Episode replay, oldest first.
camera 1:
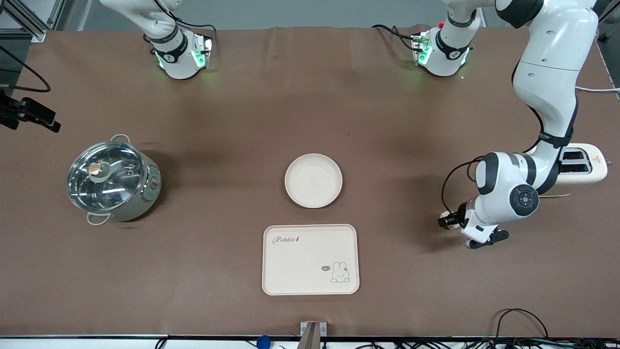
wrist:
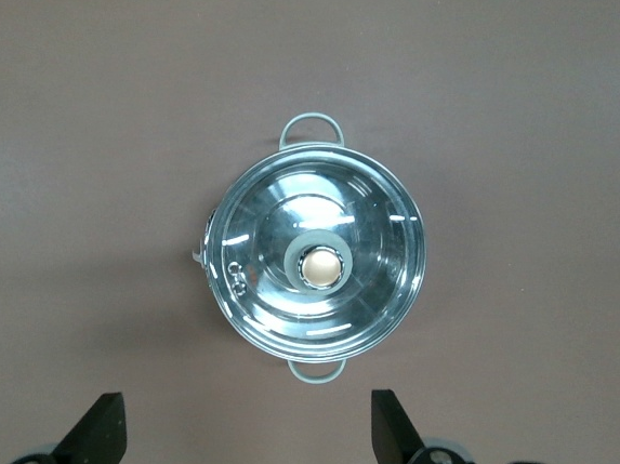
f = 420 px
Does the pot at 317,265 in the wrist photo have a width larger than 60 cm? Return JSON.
{"estimate": false}
